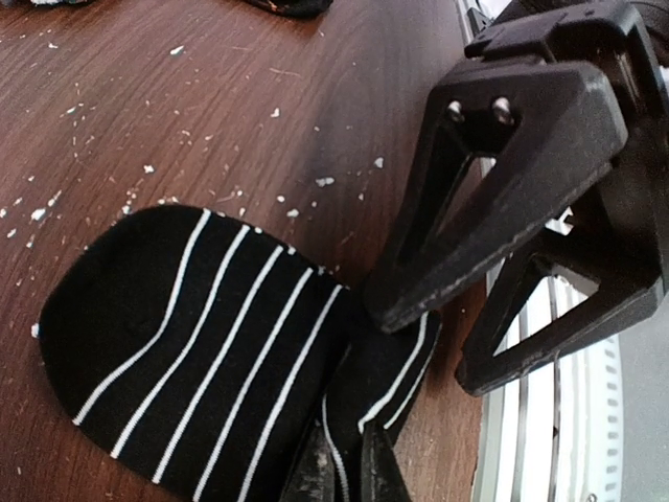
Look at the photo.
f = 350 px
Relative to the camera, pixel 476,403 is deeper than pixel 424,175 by 0.033m.
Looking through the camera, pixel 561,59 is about 0.068m away.
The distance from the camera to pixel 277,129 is 0.142m.
